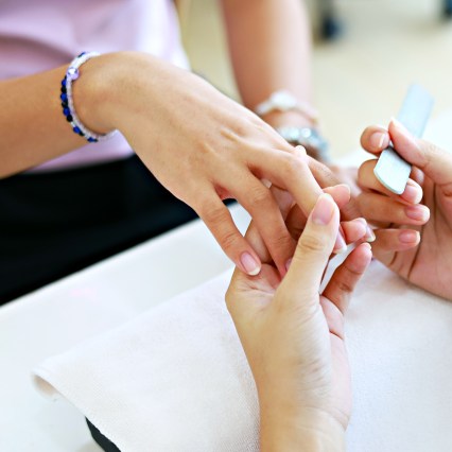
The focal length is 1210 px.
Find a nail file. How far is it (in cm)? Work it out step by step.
Location: (415, 126)
Opposite edges: (387, 188), (422, 88)
Apparent size = sqrt((422 - 387)^2 + (188 - 88)^2) = 106 px
Actual size ≈ 7.2 cm
Distance = focal length * actual size / apparent size = 1210 * 7.2 / 106 = 82.2 cm
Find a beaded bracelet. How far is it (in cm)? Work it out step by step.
Location: (69, 100)
Opposite edges: (73, 58), (87, 140)
Apparent size = sqrt((87 - 73)^2 + (140 - 58)^2) = 83 px
Actual size ≈ 5.8 cm
Distance = focal length * actual size / apparent size = 1210 * 5.8 / 83 = 84.6 cm
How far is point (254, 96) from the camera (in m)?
1.042
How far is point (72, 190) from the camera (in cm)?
95.6
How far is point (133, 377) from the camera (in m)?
0.765
